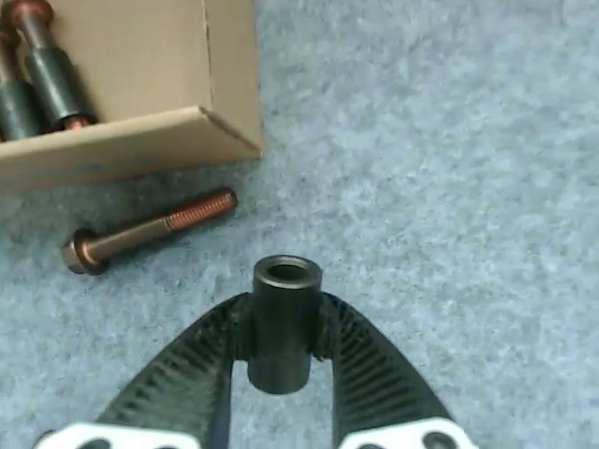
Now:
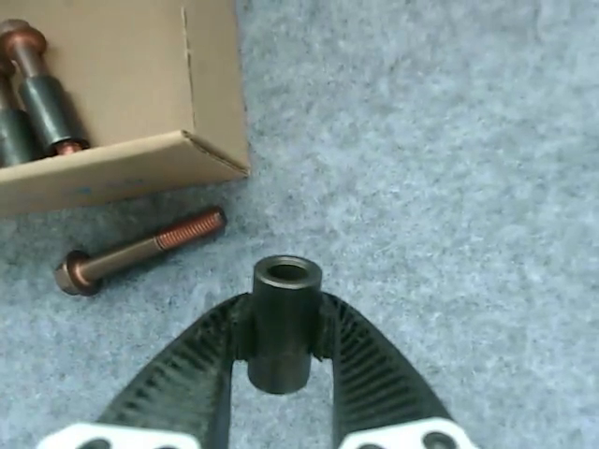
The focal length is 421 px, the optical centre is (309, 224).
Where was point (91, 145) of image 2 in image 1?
[99, 120]
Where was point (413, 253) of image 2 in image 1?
[427, 240]
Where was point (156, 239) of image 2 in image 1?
[166, 220]
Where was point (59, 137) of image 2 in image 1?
[67, 111]
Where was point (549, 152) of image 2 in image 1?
[571, 140]
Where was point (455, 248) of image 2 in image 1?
[471, 235]
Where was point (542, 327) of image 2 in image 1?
[555, 318]
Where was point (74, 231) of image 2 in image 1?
[81, 209]
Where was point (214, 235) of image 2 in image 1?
[224, 216]
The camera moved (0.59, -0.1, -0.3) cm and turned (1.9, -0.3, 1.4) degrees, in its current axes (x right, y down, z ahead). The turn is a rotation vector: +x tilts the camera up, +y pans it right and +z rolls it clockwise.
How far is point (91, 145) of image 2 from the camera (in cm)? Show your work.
Same point in image 1: (99, 120)
Lens distortion: small
Without the rotation = (99, 120) rotated by (-1.9, 0.3, -1.4) degrees = (101, 140)
Disparity in x = 101 - 91 = 10 px
Pixels from centre = 101 - 309 = -208 px
Depth = (focal length * move right - pixels from centre * move ahead) / disparity = (421 * 0.59 - (-208) * (-0.3)) / 10 = (248.39 - 62.4) / 10 = 185.99 / 10 = 18.6 cm
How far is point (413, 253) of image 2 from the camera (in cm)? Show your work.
Same point in image 1: (427, 240)
Lens distortion: small
Without the rotation = (427, 240) rotated by (-1.9, 0.3, -1.4) degrees = (430, 251)
Disparity in x = 430 - 413 = 17 px
Pixels from centre = 430 - 309 = 121 px
Depth = (focal length * move right - pixels from centre * move ahead) / disparity = (421 * 0.59 - 121 * (-0.3)) / 17 = (248.39 - (-36.3)) / 17 = 284.69 / 17 = 16.7 cm
